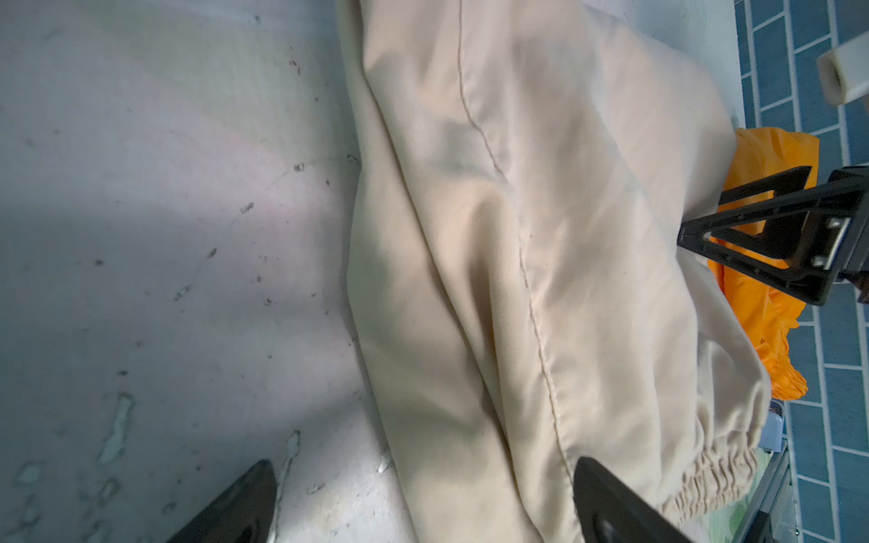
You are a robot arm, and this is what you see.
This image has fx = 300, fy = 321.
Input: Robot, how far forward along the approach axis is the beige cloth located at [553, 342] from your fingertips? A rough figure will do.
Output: 3 cm
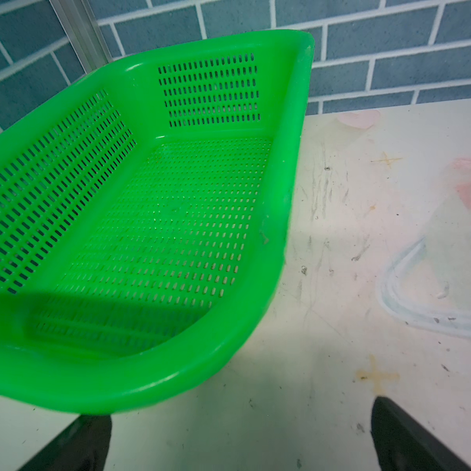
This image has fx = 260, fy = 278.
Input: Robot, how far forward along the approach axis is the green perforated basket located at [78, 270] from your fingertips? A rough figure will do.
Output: 16 cm
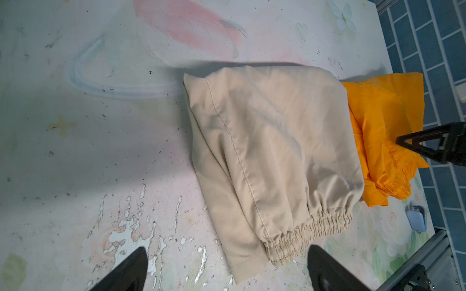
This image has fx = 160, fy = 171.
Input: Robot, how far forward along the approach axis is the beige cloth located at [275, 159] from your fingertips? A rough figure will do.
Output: 13 cm
